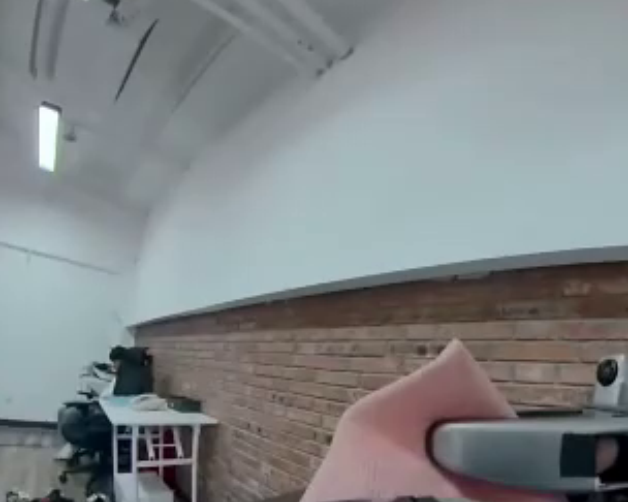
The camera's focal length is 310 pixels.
Is the cloth at x=385, y=430 nearer than 0.05 m to the camera or not?
Answer: no
What's the distance to the spot at pixel x=306, y=244 from the camera position? Roughly is fine.
Answer: approximately 1.4 m
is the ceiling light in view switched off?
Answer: No, the ceiling light is on.
Let me know the depth of the spot at pixel x=205, y=461. Roughly is fine.
Answer: approximately 1.9 m
camera to the spot at pixel x=203, y=352 distance pls
Roughly is fine.
Answer: approximately 2.3 m
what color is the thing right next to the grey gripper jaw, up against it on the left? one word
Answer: Pink
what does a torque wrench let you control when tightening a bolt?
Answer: How much torque is applied
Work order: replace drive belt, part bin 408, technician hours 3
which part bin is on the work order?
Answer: Bin 408
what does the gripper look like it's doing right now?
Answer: Holding up a pink cloth
